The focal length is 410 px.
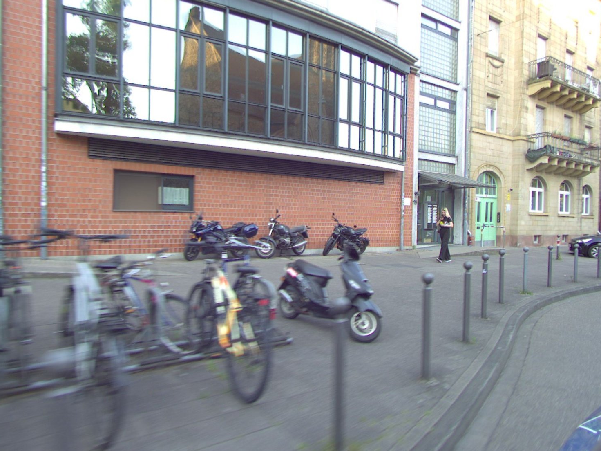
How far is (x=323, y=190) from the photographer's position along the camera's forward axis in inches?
565

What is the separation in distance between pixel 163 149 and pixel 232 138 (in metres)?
1.91

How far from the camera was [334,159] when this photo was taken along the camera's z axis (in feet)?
45.2

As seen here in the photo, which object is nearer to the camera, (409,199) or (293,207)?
(293,207)

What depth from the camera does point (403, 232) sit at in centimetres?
1665

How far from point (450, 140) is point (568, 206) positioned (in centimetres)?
1114

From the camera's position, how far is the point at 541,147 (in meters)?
21.5

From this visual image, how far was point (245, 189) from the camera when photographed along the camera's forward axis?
12.4 m

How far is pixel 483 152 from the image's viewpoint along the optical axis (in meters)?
20.1

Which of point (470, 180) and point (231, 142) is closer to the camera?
point (231, 142)

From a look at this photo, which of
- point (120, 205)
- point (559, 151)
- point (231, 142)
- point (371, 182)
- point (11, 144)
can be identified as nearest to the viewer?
point (11, 144)

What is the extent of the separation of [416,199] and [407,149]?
208cm

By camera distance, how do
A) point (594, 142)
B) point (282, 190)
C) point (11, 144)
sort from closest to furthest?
point (11, 144), point (282, 190), point (594, 142)

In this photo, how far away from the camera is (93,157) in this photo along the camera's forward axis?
32.1 feet

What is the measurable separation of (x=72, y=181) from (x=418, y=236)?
1655cm

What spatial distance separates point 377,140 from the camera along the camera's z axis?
18.2 m

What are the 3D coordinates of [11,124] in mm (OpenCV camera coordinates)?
(-6605, -2208, 8736)

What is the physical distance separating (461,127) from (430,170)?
3.21m

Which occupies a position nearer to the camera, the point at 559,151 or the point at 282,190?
the point at 282,190

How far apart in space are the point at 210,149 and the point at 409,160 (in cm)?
876

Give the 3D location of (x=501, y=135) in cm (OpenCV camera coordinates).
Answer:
(994, -431, 2105)

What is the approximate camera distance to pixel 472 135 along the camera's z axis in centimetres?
1959

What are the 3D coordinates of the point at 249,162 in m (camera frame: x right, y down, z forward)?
(-1.58, -1.89, 12.53)
